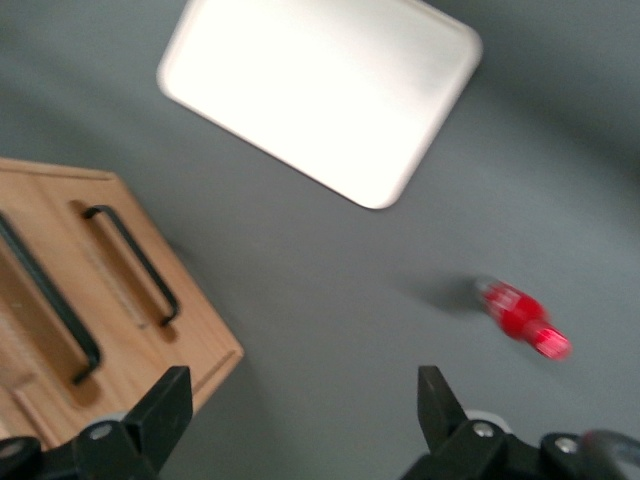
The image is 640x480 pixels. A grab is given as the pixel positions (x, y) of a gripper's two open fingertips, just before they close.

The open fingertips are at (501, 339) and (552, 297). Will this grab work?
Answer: No

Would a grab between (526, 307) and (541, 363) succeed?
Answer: Yes

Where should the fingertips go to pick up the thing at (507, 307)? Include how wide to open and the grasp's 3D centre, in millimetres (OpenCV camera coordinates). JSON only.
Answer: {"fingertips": [[509, 350], [565, 313]], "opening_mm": 67, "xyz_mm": [220, 95, 396]}

